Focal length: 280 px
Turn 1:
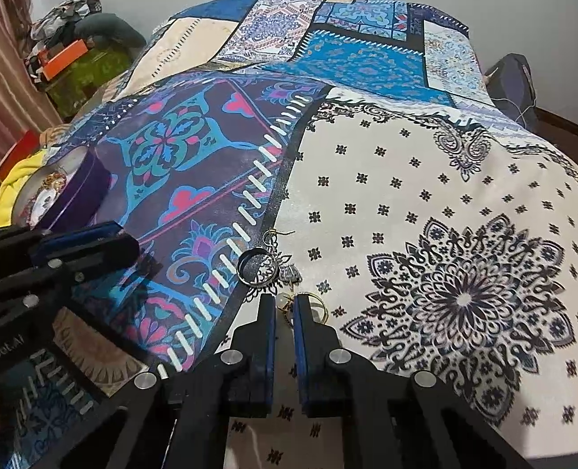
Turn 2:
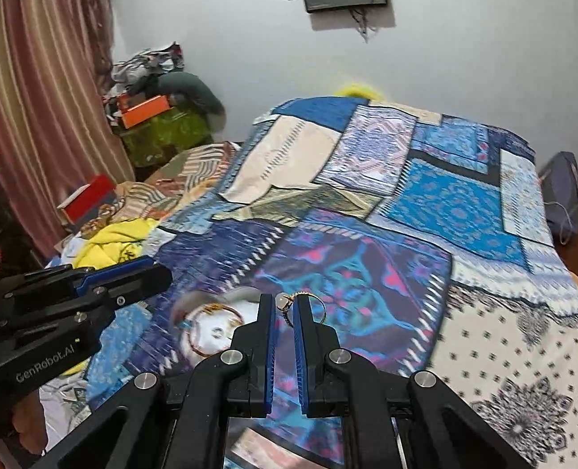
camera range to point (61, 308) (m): 0.10
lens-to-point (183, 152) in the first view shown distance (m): 0.18
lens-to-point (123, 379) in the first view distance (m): 0.11
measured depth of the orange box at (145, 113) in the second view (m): 1.30
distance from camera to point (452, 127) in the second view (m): 0.57
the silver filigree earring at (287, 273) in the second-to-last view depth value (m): 0.14
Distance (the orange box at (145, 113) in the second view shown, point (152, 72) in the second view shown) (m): 0.28
